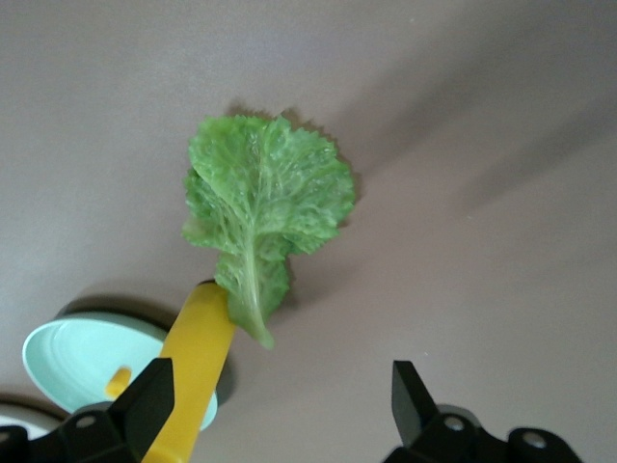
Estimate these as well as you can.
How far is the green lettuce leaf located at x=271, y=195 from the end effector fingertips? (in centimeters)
12.0 centimeters
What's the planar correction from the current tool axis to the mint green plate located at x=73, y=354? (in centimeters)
left: 23.8 centimeters, down: 9.5 centimeters
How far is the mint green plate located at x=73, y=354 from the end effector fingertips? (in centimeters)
33.8 centimeters
